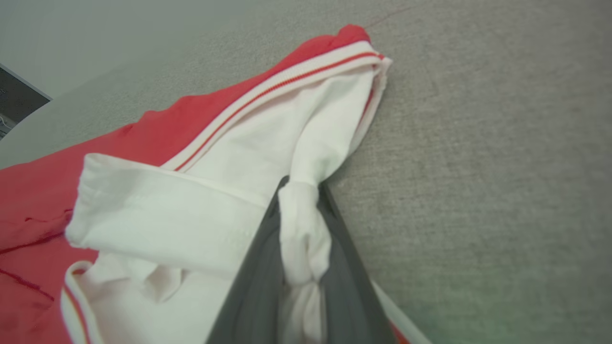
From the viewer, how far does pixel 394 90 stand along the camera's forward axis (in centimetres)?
11.2

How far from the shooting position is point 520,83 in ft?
0.31

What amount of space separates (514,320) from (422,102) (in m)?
0.08

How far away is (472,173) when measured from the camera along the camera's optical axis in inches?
3.23

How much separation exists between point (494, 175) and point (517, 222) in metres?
0.02

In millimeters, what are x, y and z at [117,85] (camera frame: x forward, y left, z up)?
(252, 206, 92)

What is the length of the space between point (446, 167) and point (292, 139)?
0.195 ft

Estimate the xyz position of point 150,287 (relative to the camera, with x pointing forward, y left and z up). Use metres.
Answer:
(0.085, 0.057, -0.044)

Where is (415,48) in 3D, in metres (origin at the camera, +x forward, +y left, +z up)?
(0.123, -0.059, 0.064)

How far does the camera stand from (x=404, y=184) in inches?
3.44

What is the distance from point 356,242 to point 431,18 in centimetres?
13.6

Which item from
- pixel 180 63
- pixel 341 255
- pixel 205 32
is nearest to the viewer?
pixel 341 255

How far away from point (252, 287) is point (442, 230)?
0.06 meters

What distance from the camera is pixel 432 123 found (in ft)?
0.32

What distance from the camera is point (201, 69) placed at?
0.19 m

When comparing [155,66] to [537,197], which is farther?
[155,66]

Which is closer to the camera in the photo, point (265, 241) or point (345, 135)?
point (265, 241)

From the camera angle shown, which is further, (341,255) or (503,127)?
(503,127)

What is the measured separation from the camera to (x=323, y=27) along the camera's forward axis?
16.6 centimetres

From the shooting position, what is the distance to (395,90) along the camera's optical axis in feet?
0.37

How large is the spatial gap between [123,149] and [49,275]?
0.08 metres

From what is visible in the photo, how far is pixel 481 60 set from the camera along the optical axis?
106 millimetres

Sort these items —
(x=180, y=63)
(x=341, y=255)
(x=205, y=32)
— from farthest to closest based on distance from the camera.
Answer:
1. (x=205, y=32)
2. (x=180, y=63)
3. (x=341, y=255)
